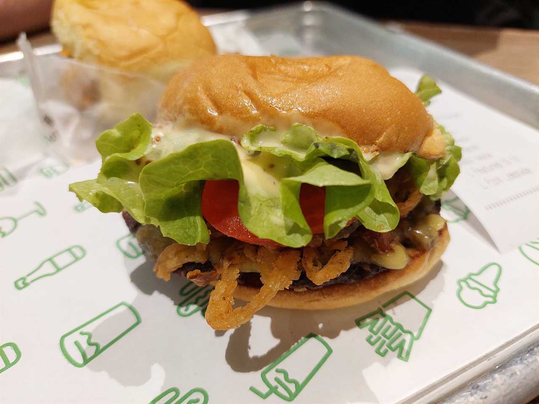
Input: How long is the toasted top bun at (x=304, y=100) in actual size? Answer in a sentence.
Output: It's about 92 mm long.
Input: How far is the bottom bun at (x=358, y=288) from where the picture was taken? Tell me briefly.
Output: About 185 mm.
